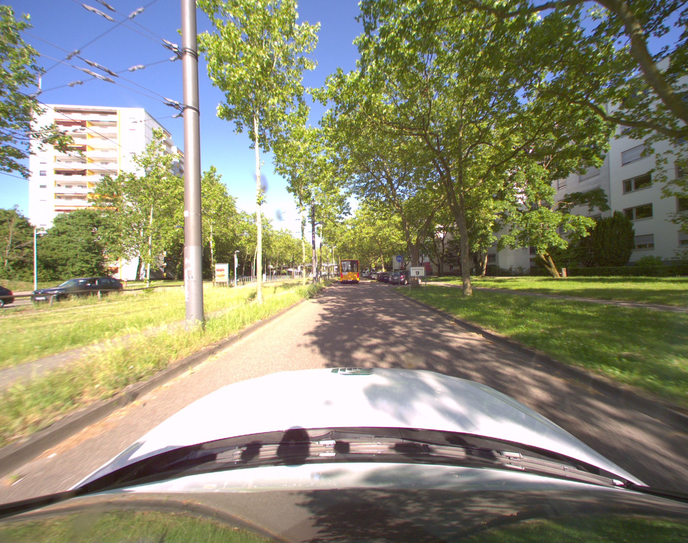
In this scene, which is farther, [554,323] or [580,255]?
[580,255]

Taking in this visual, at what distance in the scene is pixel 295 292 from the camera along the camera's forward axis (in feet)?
45.4

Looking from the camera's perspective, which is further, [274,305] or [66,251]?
[66,251]

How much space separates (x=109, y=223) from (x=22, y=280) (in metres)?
14.1

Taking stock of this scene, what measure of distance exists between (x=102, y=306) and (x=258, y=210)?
29.8 feet

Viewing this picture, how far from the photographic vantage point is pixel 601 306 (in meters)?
8.36

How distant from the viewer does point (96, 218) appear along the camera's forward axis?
38973 mm

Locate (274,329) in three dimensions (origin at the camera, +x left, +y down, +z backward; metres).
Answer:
(1.97, 1.57, -6.85)

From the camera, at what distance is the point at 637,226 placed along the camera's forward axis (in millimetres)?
24070

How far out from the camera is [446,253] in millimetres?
50434

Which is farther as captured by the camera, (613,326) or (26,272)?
(26,272)

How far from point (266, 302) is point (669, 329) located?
34.7ft

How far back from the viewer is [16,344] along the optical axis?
4817mm

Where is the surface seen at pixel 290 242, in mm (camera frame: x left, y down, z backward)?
(11968, -5601, -52604)

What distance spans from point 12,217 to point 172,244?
1763 centimetres

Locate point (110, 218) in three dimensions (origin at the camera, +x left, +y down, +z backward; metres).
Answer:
(39.63, -8.52, -42.74)

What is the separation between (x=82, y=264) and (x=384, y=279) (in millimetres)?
41830

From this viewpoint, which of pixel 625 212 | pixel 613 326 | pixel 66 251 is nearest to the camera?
pixel 613 326

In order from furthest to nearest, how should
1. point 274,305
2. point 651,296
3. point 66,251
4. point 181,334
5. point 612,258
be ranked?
point 66,251, point 612,258, point 651,296, point 274,305, point 181,334

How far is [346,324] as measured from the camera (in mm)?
7346

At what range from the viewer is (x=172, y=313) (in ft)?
27.9

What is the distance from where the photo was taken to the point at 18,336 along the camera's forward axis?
508 cm

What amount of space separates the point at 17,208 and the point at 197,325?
5026 centimetres
